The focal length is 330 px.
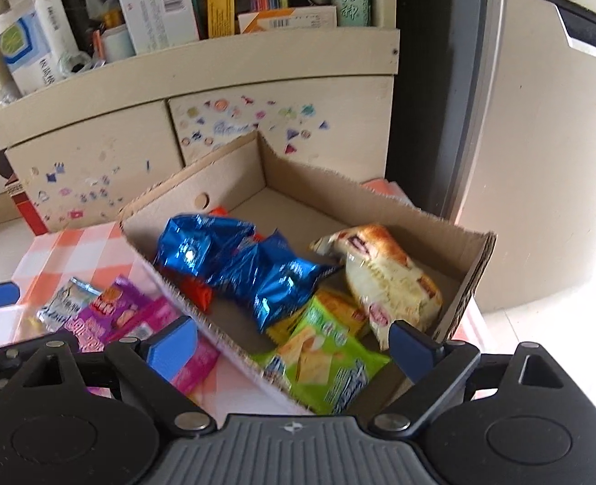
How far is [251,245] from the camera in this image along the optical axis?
290 millimetres

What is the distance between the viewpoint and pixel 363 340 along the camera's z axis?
26.0 cm

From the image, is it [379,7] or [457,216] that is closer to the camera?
[379,7]

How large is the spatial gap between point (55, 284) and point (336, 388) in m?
0.361

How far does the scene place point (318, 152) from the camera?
415 mm

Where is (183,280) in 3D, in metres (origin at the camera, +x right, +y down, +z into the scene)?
(-0.101, 0.034, 0.287)

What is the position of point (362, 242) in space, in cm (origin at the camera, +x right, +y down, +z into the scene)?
(5.4, 0.0, 27.9)

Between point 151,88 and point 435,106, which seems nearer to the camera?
point 151,88

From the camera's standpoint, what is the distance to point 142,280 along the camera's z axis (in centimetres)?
34.3

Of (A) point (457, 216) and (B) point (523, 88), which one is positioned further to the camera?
(A) point (457, 216)

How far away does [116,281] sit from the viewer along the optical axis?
31.2cm

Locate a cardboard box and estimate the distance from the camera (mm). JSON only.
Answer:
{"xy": [475, 270], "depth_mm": 224}

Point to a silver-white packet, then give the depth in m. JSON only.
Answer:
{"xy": [62, 306], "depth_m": 0.303}

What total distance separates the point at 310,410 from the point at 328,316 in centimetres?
7.4

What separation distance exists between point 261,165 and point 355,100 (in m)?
0.138

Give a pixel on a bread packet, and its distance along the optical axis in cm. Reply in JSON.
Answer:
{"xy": [389, 284], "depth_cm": 24.8}

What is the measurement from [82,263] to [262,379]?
31.0cm

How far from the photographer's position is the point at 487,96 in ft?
0.911

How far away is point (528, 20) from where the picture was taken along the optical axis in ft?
0.689

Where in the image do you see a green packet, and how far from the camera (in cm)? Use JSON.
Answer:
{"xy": [325, 361], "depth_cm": 22.6}

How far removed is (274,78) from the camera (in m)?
0.342
